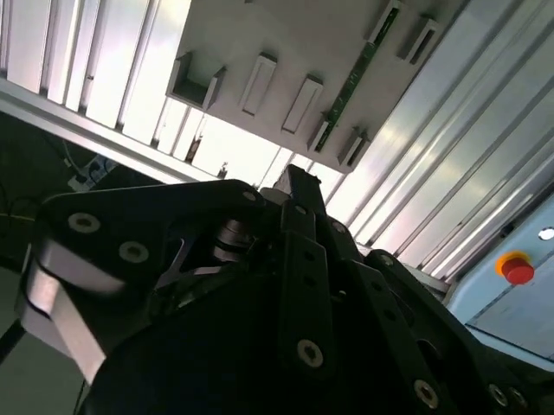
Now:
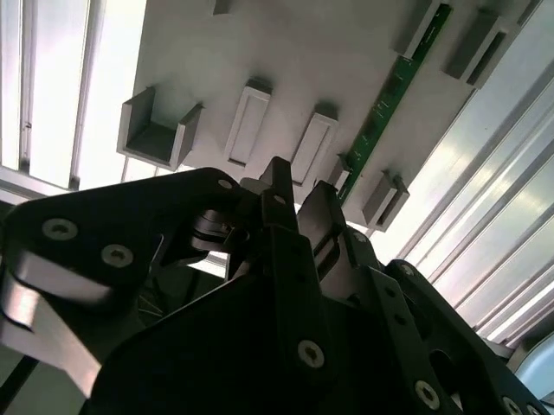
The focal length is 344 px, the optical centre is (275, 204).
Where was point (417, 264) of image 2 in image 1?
[378, 207]
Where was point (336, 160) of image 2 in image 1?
[320, 116]
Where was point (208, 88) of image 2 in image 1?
[231, 56]
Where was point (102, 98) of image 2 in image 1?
[151, 59]
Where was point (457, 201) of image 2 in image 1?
[407, 156]
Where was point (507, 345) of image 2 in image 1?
[446, 281]
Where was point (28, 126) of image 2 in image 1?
[91, 78]
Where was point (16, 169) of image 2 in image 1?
[75, 111]
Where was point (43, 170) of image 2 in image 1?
[97, 113]
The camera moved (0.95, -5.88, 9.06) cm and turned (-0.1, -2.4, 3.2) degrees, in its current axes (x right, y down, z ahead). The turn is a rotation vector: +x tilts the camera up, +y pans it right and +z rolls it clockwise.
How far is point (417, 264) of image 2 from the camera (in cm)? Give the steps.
Match in image 1: (378, 207)
Lens distortion: small
Corrected for the turn = (378, 207) rotated by (0.1, 2.4, -3.2) degrees = (394, 200)
Parallax in y = 200 − 264 = -64 px
Pixels from centre = 200 − 204 = -4 px
Depth = (focal length × move down − pixels from centre × move ahead) ÷ parallax = (344 × (-5.88) − (-4) × 9.06) ÷ (-64) = (-2022.72 − (-36.24)) ÷ (-64) = -1986.48 ÷ (-64) = 31.0 cm
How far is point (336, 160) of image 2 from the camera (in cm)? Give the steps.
Match in image 1: (320, 116)
Lens distortion: small
Corrected for the turn = (320, 116) rotated by (0.1, 2.4, -3.2) degrees = (330, 112)
Parallax in y = 112 − 160 = -48 px
Pixels from centre = 112 − 204 = -92 px
Depth = (focal length × move down − pixels from centre × move ahead) ÷ parallax = (344 × (-5.88) − (-92) × 9.06) ÷ (-48) = (-2022.72 − (-833.52)) ÷ (-48) = -1189.2 ÷ (-48) = 24.8 cm
